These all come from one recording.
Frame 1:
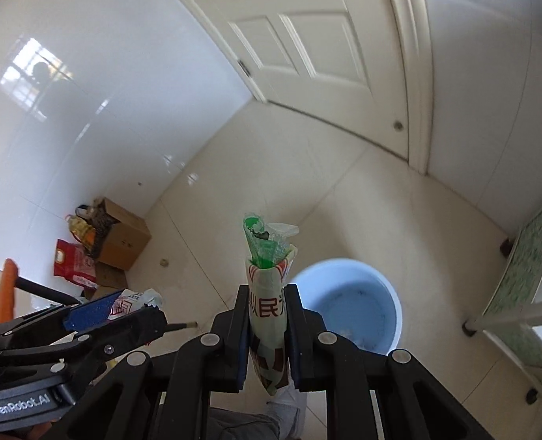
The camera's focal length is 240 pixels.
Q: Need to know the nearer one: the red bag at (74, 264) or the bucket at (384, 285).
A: The closer one is the bucket.
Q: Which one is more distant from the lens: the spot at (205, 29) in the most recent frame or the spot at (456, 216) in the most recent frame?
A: The spot at (205, 29) in the most recent frame is the more distant one.
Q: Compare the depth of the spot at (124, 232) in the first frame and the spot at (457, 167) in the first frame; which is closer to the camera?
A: Going with the spot at (457, 167) in the first frame.
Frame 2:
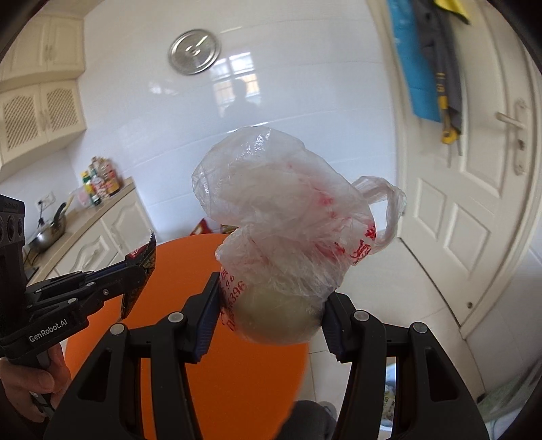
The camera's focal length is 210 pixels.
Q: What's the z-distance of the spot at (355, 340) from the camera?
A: It's about 6.5 cm away.
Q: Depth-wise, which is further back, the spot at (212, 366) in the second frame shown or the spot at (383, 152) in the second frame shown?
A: That would be the spot at (383, 152) in the second frame shown.
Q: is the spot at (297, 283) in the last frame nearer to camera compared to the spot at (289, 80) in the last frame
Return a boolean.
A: true
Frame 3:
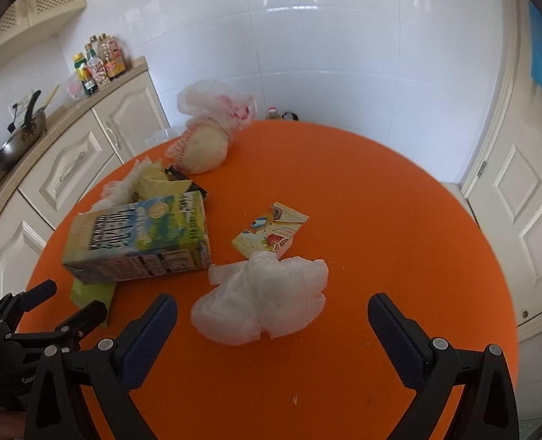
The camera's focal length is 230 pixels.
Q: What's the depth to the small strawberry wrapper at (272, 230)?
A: 15.6 cm.
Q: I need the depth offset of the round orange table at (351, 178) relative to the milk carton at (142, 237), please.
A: The round orange table at (351, 178) is farther by 7.4 cm.
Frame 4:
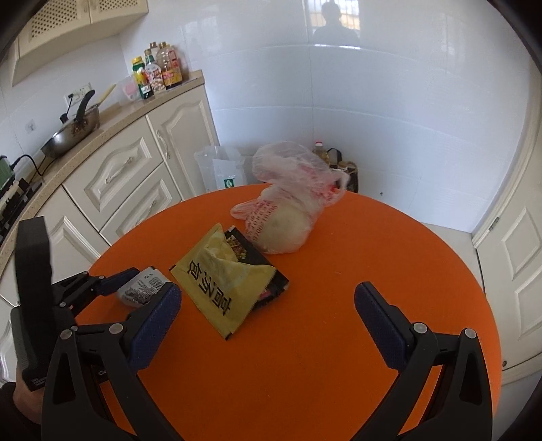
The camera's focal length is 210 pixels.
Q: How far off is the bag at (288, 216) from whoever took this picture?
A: It's roughly 19.0 cm from the lens.
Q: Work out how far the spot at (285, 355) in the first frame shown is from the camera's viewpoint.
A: Maybe 8.8 cm.
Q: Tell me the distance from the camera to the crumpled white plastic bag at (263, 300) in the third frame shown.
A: 11.0 cm.
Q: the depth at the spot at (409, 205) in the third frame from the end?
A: Around 110.1 cm.
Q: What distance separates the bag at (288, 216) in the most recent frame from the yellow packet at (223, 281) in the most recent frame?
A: Close to 8.1 cm.
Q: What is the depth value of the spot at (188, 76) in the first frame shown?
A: Roughly 98.6 cm from the viewpoint.
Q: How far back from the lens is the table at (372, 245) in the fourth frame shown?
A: It's roughly 20.0 cm from the lens.
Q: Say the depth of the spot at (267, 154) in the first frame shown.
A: The camera is 103.3 cm from the spot at (267, 154) in the first frame shown.
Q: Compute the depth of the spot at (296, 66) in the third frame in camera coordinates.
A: It's 79.8 cm away.
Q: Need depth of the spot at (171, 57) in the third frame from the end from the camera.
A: Estimated at 78.8 cm.
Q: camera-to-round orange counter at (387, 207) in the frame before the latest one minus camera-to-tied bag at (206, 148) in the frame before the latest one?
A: Approximately -4.4 cm.
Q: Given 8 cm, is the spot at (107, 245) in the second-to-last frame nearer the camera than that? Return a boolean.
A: false
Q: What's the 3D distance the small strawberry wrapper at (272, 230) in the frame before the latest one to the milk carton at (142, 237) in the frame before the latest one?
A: Looks like 9.0 cm.
